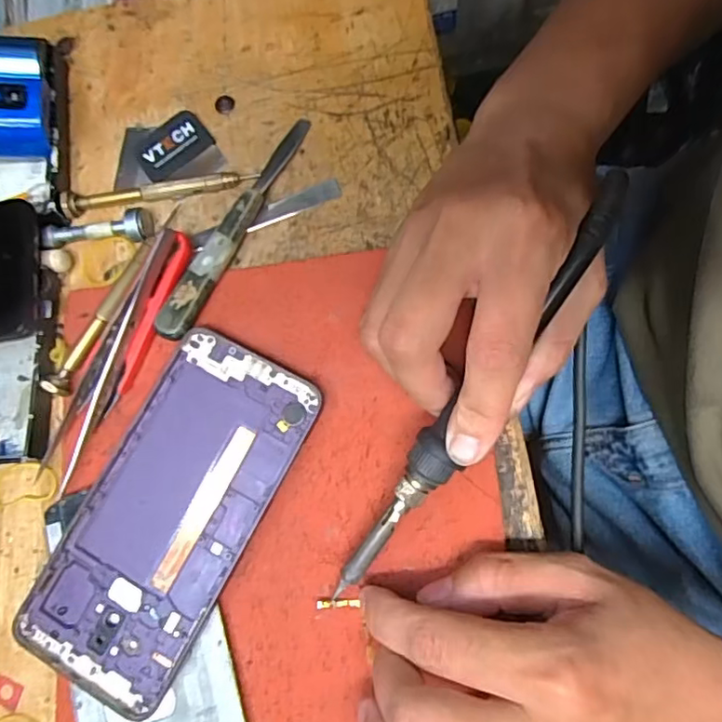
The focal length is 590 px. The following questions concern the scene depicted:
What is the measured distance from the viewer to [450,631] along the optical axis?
0.686 ft

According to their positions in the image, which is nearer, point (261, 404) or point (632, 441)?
point (261, 404)

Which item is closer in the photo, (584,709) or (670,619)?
(584,709)

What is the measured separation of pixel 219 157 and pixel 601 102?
0.619 feet

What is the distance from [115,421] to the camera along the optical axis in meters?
0.28

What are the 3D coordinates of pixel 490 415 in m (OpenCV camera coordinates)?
(0.048, 0.020, 0.216)

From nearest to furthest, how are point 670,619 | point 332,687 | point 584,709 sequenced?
1. point 584,709
2. point 670,619
3. point 332,687

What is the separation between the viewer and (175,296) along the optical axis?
0.925 feet

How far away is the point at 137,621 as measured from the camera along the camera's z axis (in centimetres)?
25.3

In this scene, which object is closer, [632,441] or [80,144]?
[80,144]

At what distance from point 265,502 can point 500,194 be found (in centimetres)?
16.1

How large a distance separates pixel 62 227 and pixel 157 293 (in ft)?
0.22

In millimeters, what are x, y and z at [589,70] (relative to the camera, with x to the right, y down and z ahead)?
(100, -128, 258)

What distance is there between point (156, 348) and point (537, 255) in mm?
185

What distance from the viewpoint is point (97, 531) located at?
0.861ft

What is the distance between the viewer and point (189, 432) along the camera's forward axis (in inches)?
10.67

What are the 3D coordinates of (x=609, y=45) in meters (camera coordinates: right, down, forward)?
(0.110, -0.140, 0.261)

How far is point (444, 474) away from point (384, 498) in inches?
1.53

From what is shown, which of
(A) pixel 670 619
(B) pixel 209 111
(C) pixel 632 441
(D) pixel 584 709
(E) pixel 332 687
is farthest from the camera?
(C) pixel 632 441

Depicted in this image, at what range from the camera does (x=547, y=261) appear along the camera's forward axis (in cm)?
20.5

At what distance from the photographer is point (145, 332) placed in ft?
0.93

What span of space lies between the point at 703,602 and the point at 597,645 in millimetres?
241

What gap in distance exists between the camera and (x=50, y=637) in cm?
25.4
